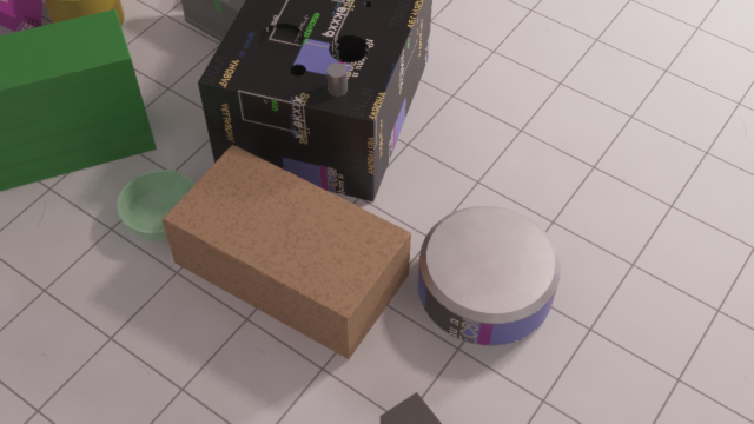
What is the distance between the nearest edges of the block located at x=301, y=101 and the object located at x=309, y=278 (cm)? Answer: 1.6 cm
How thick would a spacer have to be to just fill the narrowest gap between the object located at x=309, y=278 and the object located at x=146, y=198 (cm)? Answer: 0.4 cm
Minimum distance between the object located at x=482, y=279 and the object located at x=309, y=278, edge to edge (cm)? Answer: 0.6 cm
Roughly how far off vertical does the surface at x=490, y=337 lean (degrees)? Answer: 0°
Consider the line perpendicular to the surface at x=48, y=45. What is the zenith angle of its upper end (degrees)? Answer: 0°
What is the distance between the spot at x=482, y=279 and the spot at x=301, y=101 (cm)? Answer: 15.5 cm
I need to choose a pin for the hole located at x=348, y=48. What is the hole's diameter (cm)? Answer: 2.6 cm
